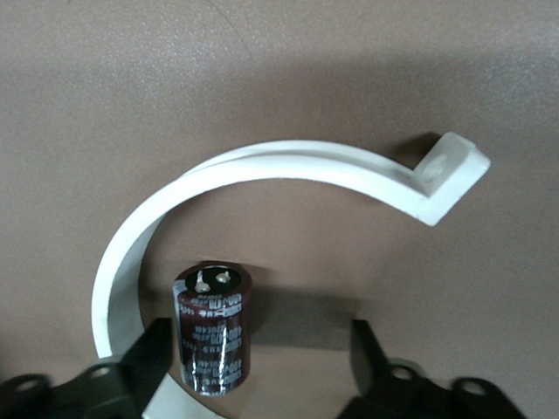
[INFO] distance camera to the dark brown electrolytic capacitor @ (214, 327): 12 cm
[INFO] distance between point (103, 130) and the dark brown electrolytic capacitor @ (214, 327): 9 cm
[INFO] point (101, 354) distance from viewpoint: 14 cm
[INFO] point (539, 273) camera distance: 13 cm
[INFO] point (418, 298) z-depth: 14 cm
